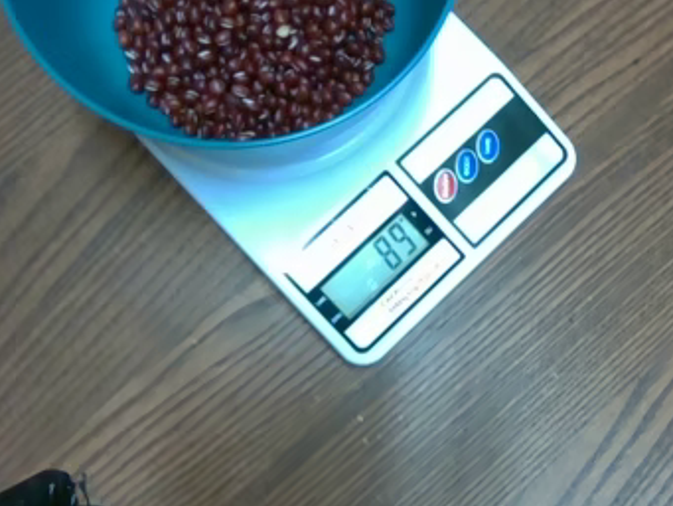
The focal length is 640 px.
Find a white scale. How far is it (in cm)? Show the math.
Position in the image: (366, 210)
Edge pixels: (252, 257), (483, 41)
Size in the image = √((483 − 252)² + (257 − 41)²) = 316 px
Real size ≈ 15.1 cm
Distance from the camera = focal length × real size ÷ size in the image = 640 × 15.1 ÷ 316 = 30.6 cm
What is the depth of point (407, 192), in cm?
30.1
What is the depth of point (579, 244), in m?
0.325
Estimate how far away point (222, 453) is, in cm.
30.1
